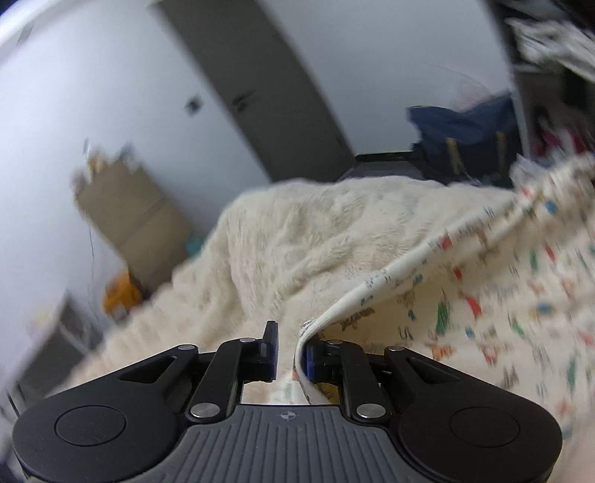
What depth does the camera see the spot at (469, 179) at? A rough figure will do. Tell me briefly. Maybe 1.1 m.
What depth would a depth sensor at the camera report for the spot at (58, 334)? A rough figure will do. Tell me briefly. I'd estimate 1.2 m.
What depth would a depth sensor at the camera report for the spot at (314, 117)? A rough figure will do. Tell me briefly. Approximately 2.1 m.
